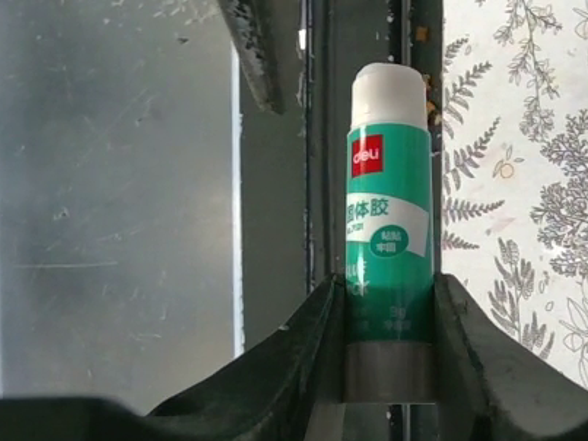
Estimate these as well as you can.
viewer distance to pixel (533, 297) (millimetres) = 307
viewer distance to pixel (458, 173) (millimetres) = 332
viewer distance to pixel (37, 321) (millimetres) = 628
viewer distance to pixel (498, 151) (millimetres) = 316
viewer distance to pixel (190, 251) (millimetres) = 478
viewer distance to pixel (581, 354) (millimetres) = 292
